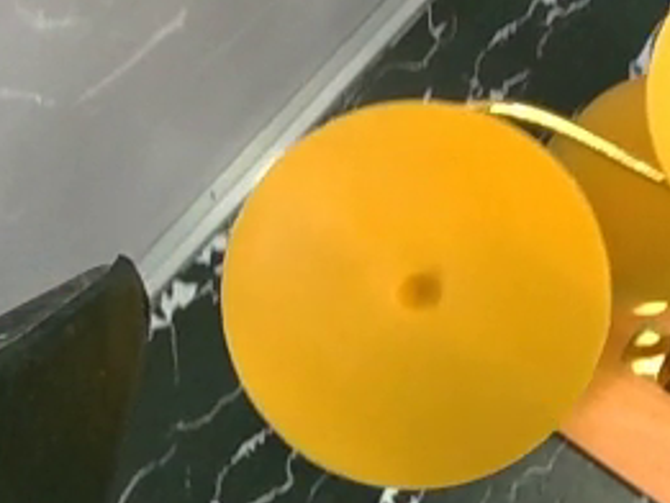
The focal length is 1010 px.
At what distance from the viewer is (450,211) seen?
0.20 meters

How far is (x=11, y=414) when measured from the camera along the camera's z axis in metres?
0.11

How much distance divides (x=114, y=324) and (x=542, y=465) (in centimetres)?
41.2

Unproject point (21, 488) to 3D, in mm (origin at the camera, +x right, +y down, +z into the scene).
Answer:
(-33, 25, 115)

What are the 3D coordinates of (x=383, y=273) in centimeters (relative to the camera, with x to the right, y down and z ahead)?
(1.0, 0.4, 19.7)

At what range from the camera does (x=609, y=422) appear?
49.9cm

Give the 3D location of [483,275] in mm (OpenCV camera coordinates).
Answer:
(29, 5, 195)

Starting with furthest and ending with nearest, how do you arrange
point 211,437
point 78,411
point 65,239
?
point 211,437, point 65,239, point 78,411

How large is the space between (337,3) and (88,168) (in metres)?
0.17

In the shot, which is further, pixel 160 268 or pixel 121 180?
pixel 160 268

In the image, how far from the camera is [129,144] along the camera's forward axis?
1.575 feet

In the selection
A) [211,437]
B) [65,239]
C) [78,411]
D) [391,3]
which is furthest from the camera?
[391,3]

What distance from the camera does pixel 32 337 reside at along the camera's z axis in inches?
4.64

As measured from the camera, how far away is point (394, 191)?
0.20 meters

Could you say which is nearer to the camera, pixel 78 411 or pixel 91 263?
pixel 78 411

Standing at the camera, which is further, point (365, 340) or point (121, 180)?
point (121, 180)

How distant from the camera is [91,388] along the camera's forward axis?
13.5cm

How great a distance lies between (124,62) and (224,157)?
144mm

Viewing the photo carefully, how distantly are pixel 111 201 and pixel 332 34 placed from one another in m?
0.16

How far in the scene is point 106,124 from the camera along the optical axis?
45.0 cm

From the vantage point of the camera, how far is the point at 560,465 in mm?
516

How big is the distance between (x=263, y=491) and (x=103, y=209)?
16.3cm

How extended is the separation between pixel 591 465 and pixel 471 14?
257mm
